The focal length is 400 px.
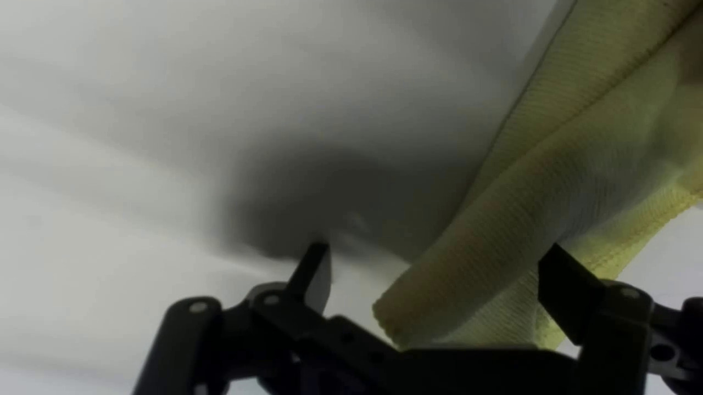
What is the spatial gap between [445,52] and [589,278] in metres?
0.09

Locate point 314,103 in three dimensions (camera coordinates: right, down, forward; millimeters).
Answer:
(-12, -31, 132)

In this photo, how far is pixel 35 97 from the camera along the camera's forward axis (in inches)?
4.72

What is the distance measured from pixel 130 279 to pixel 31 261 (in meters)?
0.03

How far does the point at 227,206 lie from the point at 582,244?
13.8 cm

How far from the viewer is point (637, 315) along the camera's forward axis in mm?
107

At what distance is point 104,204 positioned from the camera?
0.14 metres

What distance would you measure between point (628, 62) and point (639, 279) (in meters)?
0.11

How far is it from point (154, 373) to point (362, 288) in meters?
0.09

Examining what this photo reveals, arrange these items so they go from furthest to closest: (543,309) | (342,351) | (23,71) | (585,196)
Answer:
1. (543,309)
2. (585,196)
3. (23,71)
4. (342,351)

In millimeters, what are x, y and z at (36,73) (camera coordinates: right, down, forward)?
(-92, -37, 117)

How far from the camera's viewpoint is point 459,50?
0.13m

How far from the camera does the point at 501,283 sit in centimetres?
13.6

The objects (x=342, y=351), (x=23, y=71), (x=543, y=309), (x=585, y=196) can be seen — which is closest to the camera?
(x=342, y=351)

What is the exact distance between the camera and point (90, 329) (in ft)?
0.51

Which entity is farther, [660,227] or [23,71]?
[660,227]

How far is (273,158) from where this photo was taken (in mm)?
138

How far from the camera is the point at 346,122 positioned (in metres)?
0.14

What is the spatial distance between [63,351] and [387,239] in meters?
0.13

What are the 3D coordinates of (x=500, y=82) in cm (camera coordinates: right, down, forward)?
(5.0, -4.0, 13.7)

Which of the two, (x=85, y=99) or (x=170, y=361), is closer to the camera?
(x=170, y=361)

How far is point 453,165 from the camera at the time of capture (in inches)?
5.82
